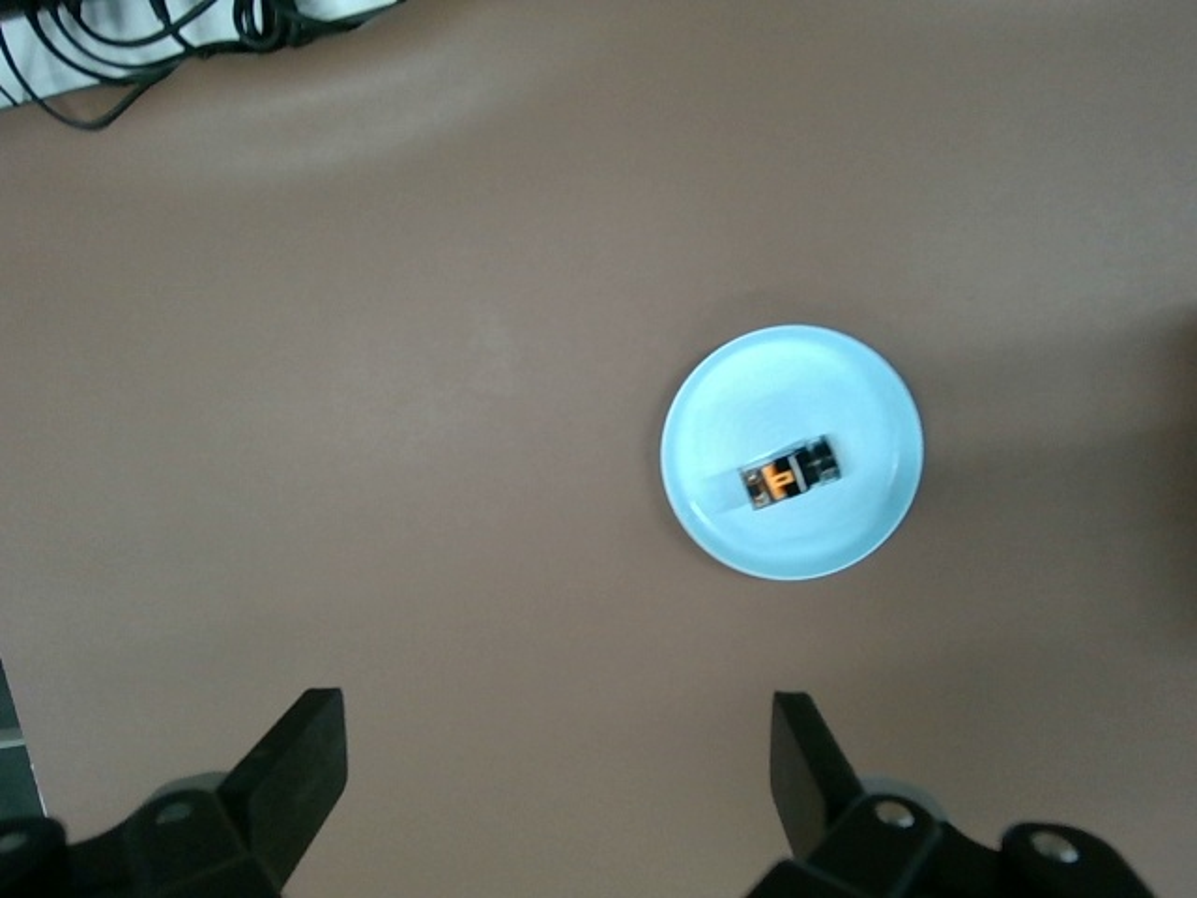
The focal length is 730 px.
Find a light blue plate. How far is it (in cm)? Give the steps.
Location: (778, 388)
Edges: (661, 452), (922, 452)
Size in the image = 922 - 661 = 261 px
Real size ~ 18.8 cm
Depth = focal length * real size / size in the image = 730 * 18.8 / 261 = 52.6 cm
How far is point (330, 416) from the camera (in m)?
0.582
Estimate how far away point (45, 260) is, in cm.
59.6
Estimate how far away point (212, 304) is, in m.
0.584
